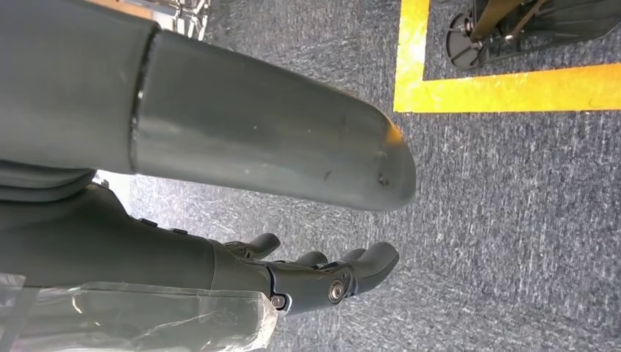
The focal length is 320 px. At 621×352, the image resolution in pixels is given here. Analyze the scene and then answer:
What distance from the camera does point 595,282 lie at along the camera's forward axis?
0.47m

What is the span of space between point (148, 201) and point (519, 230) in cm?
203.7

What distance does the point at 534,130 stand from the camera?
0.52 metres

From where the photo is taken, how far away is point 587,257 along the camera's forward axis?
1.572 feet

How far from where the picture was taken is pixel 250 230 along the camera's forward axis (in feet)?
3.84

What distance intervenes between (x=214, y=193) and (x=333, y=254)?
690 mm

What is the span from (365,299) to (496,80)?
0.57 metres

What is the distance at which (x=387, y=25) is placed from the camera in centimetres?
70.4

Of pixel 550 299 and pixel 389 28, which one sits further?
pixel 389 28

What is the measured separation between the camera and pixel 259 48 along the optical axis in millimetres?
1042

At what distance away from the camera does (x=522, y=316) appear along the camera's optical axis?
54.6cm

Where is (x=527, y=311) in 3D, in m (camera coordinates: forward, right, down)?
(0.540, 0.378, 0.227)

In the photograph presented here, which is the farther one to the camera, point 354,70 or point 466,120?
point 354,70

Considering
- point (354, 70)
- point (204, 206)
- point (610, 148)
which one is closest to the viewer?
point (610, 148)

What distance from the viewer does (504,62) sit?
0.55 m

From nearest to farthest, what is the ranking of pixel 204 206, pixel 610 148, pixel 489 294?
pixel 610 148 < pixel 489 294 < pixel 204 206

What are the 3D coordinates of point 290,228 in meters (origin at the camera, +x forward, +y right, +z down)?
(1.000, -0.059, 0.153)

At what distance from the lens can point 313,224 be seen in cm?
92.4

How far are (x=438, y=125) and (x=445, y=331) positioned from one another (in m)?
0.42

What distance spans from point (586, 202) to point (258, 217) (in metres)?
0.89

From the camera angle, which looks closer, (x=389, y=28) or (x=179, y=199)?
(x=389, y=28)

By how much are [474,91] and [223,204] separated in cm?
101.0

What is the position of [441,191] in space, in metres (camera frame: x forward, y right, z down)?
(0.642, 0.270, 0.024)
